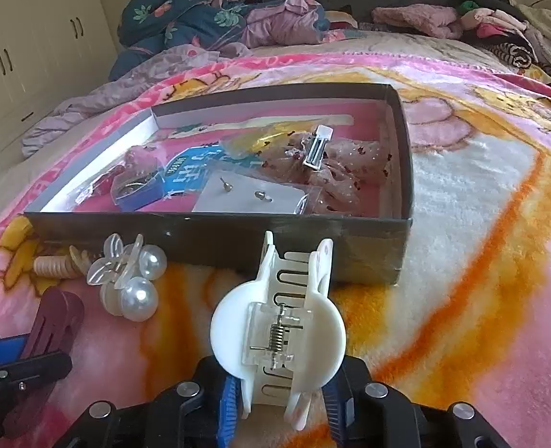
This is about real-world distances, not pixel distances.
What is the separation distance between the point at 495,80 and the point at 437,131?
16.20 inches

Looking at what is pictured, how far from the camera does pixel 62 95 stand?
182.6 centimetres

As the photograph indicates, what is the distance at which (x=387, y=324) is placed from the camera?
11.7 cm

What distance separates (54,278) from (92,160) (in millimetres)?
145

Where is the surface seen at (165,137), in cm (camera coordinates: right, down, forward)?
(-13.8, -11.1, 34.3)

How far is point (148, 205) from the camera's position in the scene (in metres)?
0.22

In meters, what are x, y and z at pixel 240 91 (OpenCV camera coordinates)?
(-0.041, -0.155, 0.317)

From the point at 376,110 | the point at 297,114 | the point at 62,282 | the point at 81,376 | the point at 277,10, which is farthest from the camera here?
the point at 277,10

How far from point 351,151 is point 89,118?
1041 millimetres

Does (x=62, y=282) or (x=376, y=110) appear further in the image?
(x=376, y=110)

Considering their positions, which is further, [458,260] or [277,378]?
[458,260]

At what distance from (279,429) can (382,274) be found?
0.263 ft

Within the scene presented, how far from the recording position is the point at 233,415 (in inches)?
2.91

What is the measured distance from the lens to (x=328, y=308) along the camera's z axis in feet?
0.27

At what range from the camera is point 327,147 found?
0.18m

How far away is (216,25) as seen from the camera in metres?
1.05

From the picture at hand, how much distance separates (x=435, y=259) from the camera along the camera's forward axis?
135mm

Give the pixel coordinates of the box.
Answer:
(399, 147)
